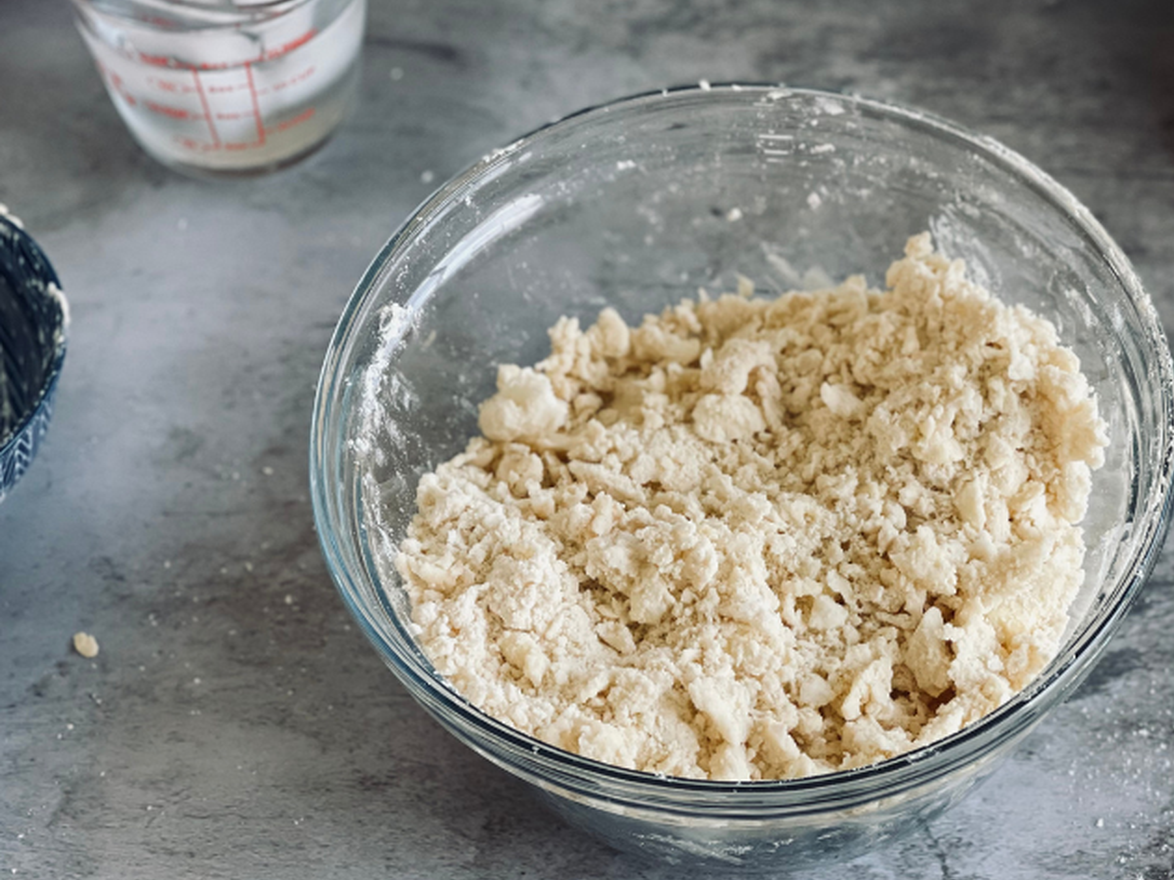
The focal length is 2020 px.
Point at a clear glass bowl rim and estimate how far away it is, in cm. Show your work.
Position in the image: (696, 789)
Endpoints: (324, 544), (1173, 492)
Apparent span = √((1173 - 324)² + (544 - 492)²) = 851 px
Real span ≈ 20.5 cm
Depth = focal length × real span / apparent span = 2020 × 20.5 / 851 = 48.7 cm
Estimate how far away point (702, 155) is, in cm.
61.3
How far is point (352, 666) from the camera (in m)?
0.582
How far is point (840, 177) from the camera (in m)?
0.609
